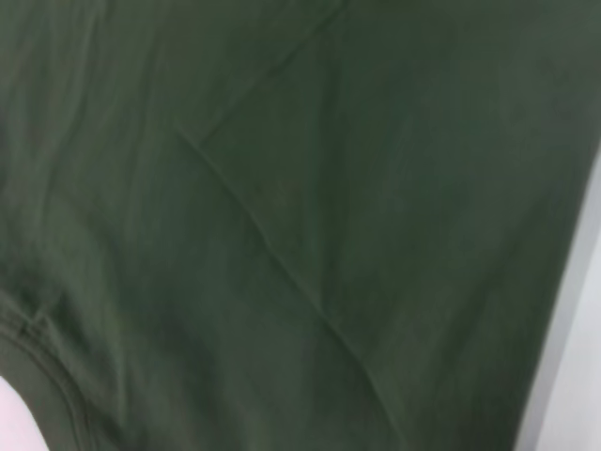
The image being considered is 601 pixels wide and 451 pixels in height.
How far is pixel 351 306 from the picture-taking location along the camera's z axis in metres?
0.219

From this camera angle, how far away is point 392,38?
0.226 meters

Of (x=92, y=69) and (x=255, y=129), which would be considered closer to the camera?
(x=255, y=129)

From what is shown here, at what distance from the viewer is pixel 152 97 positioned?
0.277m

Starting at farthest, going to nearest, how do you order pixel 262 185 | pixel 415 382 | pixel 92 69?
pixel 92 69 → pixel 262 185 → pixel 415 382

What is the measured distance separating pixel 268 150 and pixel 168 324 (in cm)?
8.9

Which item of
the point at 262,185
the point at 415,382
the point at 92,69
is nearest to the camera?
the point at 415,382

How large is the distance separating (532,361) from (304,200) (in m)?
0.103

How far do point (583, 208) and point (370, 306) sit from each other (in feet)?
0.265

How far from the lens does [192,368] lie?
0.247 m

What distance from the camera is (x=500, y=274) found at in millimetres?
197

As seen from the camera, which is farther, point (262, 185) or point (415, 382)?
point (262, 185)

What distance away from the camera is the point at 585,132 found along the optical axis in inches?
7.52

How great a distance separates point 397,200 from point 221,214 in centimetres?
8.0

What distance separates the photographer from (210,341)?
0.244 m

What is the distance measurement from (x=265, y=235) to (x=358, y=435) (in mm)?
87

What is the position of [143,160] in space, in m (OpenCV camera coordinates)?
(-0.078, -0.032, 0.274)

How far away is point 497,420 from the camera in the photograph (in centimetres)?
19.2

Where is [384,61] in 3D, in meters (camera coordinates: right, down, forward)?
(0.031, -0.066, 0.226)

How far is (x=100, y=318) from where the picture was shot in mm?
273

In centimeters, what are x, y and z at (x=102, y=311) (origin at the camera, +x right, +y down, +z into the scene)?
(-9.7, 4.0, 27.3)

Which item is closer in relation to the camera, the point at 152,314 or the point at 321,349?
the point at 321,349

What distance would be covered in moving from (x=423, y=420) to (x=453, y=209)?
7.5 cm
